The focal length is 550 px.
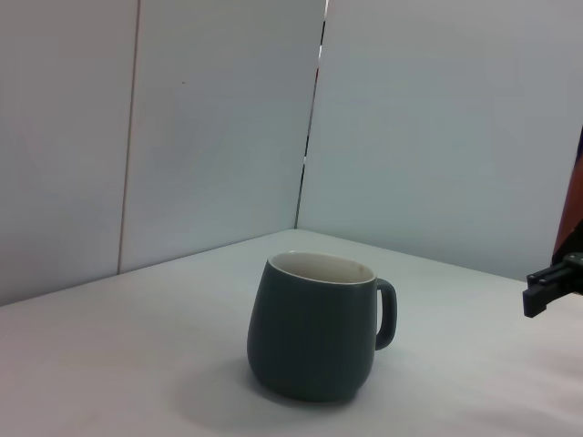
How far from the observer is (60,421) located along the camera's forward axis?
0.33 meters

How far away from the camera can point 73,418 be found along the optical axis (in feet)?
1.09

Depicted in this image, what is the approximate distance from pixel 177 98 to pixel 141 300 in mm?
222

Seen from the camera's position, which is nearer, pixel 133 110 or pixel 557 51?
pixel 133 110

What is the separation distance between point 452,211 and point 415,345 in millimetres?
380

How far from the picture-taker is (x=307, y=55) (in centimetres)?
84.0

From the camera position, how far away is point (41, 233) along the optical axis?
1.609 ft

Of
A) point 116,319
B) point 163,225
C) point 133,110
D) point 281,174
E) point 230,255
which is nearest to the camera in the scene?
point 116,319

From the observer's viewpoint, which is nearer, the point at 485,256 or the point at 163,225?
the point at 163,225

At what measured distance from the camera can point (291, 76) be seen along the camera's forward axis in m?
0.81

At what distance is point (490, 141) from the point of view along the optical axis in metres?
0.80

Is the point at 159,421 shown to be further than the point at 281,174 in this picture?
No

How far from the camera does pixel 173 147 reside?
614 mm

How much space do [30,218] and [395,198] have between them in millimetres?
559

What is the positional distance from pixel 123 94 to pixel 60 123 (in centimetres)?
7.6

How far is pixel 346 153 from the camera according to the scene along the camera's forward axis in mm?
904

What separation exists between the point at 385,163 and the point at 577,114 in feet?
0.89

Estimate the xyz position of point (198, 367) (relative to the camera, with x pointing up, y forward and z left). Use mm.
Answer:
(-108, 411, 64)

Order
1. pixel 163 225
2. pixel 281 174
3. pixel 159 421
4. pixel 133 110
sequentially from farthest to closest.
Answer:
1. pixel 281 174
2. pixel 163 225
3. pixel 133 110
4. pixel 159 421

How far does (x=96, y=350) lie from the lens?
1.370 feet

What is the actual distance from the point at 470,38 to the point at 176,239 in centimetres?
50.0

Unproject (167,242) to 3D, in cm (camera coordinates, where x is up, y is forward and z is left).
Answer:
(-2.5, 64.7, 13.8)

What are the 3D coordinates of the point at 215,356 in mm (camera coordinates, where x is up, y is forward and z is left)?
(-105, 431, 54)
